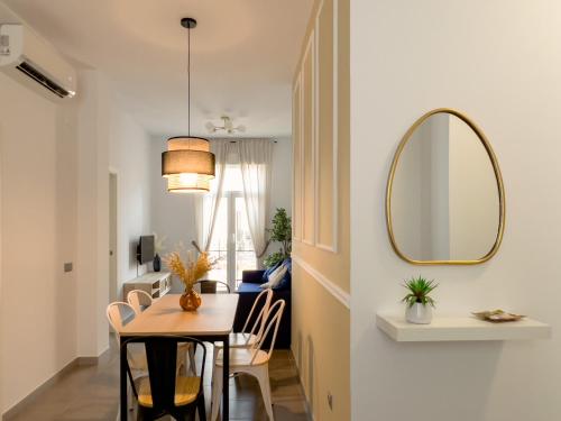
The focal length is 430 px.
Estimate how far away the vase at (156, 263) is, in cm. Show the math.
Edges: (156, 253), (156, 272)
True span ~ 32.2 cm
Span in the image = 272 - 253 = 19 px
Distance from the camera = focal length * true span / span in the image = 430 * 32.2 / 19 = 728.7 cm
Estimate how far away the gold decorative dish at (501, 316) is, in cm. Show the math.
Edges: (473, 315), (524, 315)
True span ~ 20.7 cm
Span in the image = 524 - 473 = 51 px
Distance from the camera = focal length * true span / span in the image = 430 * 20.7 / 51 = 174.5 cm
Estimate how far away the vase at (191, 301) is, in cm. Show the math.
Edges: (191, 288), (191, 311)
True span ~ 17.9 cm
Span in the image = 311 - 288 = 23 px
Distance from the camera = focal length * true span / span in the image = 430 * 17.9 / 23 = 334.7 cm
